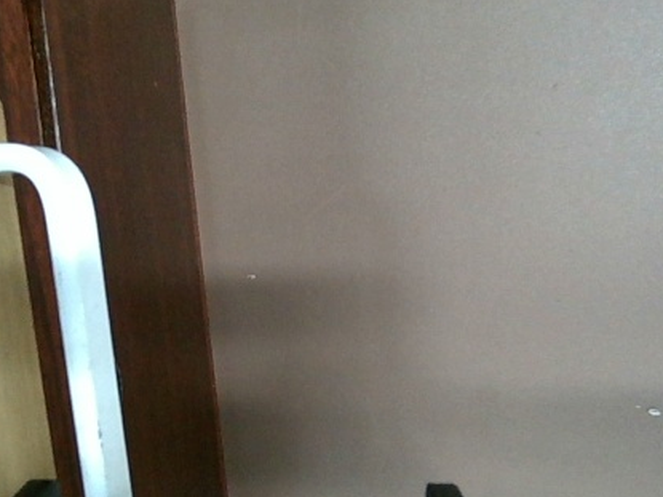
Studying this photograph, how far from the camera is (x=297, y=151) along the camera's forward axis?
298 mm

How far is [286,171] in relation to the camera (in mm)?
300

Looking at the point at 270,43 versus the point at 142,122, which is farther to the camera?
the point at 270,43

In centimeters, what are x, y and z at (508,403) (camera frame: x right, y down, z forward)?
(8.1, 7.1, 28.7)

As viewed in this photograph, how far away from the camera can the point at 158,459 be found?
249 millimetres

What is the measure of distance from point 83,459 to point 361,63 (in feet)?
0.680

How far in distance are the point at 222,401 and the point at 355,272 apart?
0.326 feet

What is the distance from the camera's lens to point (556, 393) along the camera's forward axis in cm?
28.2

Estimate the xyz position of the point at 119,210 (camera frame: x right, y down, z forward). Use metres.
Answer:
(-0.082, -0.015, 0.235)

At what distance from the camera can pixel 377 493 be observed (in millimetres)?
305

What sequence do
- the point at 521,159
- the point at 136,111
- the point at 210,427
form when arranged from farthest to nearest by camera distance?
the point at 210,427, the point at 521,159, the point at 136,111

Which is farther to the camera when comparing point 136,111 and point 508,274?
point 508,274

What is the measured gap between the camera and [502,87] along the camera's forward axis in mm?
276

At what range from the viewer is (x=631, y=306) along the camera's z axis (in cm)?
27.2

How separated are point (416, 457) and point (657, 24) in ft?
0.699

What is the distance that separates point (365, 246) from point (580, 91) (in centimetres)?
11.2

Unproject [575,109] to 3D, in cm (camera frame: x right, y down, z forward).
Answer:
(10.2, -5.8, 27.0)

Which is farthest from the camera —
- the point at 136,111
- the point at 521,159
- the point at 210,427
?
the point at 210,427

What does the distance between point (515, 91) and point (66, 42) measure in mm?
182

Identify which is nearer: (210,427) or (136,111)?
(136,111)

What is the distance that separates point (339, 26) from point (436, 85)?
2.06 inches

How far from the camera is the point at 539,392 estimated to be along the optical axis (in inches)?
11.15

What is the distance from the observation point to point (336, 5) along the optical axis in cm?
28.8
